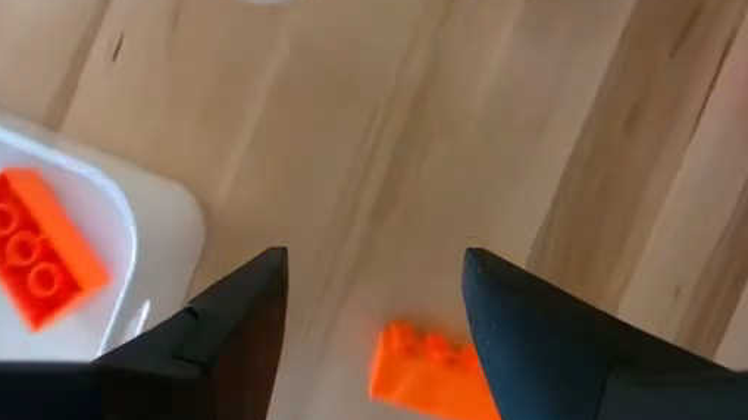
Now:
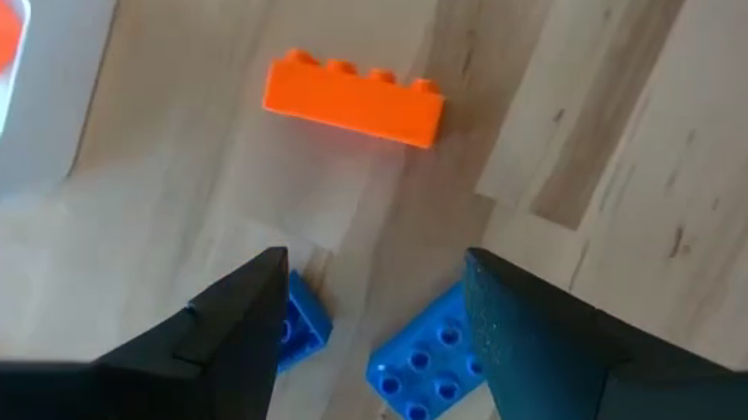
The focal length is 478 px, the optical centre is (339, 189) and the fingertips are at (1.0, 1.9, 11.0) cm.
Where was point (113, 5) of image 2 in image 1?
[204, 248]
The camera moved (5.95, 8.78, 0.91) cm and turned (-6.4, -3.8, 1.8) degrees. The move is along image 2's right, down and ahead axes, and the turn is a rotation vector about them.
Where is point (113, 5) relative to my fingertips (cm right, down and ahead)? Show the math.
Same point in image 1: (204, 248)
Lens distortion: small
With the camera's turn undone = (204, 248) rotated by (6.4, 3.8, -1.8) degrees = (240, 197)
Parallax in y = 197 - 5 = 192 px
Pixels from centre = 197 - 189 = 8 px
Depth = (focal length * move down - pixels from centre * move ahead) / parallax = (478 * 8.78 - 8 * 0.91) / 192 = (4196.84 - 7.28) / 192 = 4189.56 / 192 = 21.8 cm
Right of the camera = (x - centre x) * depth / focal length = (113 - 339) * 21.8 / 478 = -10.3 cm
Down from the camera = (y - centre y) * depth / focal length = (5 - 189) * 21.8 / 478 = -8.4 cm
From the fingertips = (right, down, depth) - fingertips = (-10.3, -8.4, 21.8) - (1.0, 1.9, 11.0) = (-11.3, -10.3, 10.8) cm
If I closed now, would that point be between the fingertips? no
